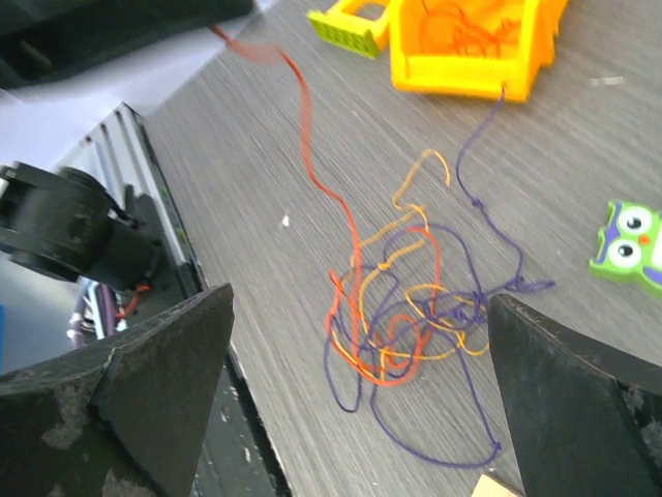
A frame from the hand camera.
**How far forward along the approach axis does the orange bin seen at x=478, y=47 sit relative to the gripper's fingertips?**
Roughly 31.8 cm.

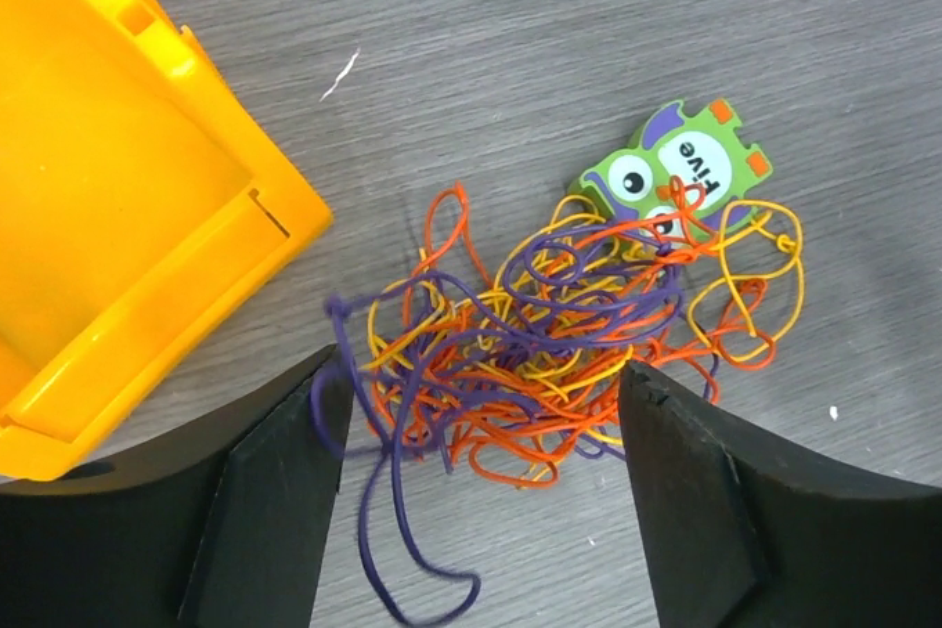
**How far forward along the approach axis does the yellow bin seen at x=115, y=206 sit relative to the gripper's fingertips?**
Roughly 8.0 cm.

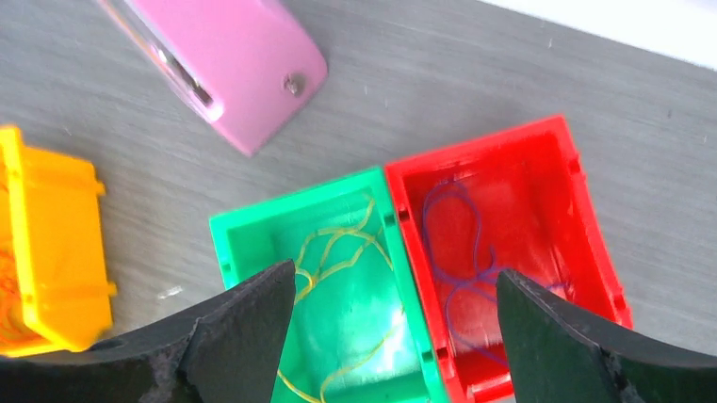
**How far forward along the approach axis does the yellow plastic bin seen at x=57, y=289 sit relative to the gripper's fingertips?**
Roughly 6.7 cm.

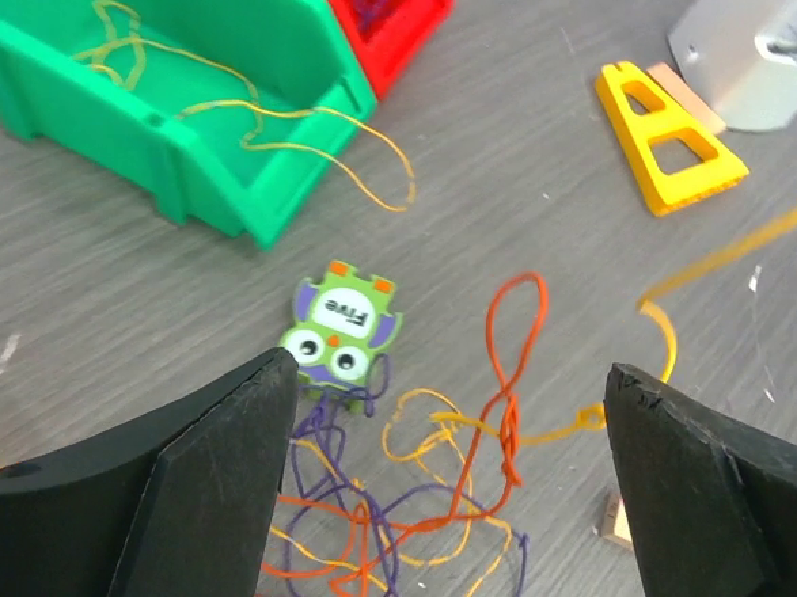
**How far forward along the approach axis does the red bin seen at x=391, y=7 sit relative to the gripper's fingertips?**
Roughly 32.9 cm.

